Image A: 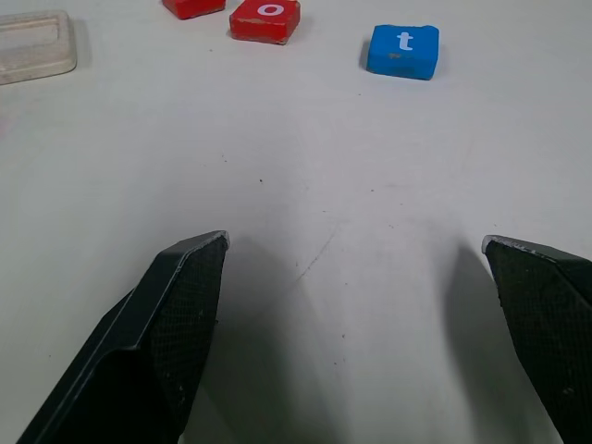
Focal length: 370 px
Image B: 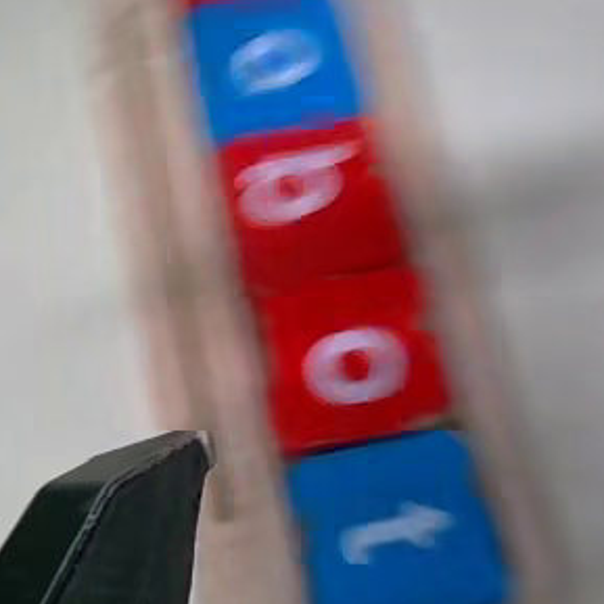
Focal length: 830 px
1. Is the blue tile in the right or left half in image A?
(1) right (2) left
(1) right
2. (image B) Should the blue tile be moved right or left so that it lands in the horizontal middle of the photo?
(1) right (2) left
(2) left
